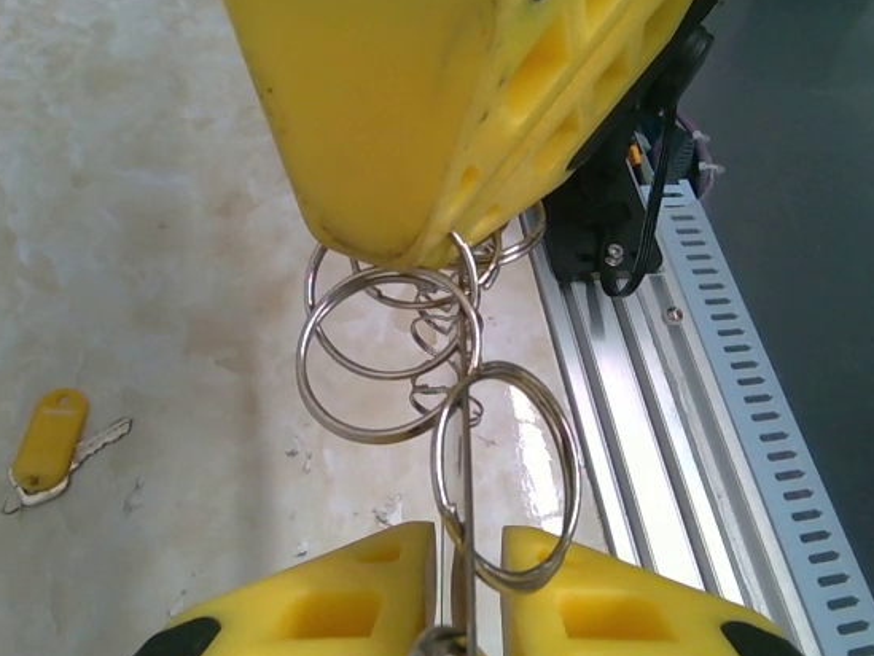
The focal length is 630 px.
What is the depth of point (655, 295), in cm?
38.3
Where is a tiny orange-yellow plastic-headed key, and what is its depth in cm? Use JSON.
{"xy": [56, 421], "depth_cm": 28.7}
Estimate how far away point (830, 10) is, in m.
0.578
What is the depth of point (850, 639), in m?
0.301
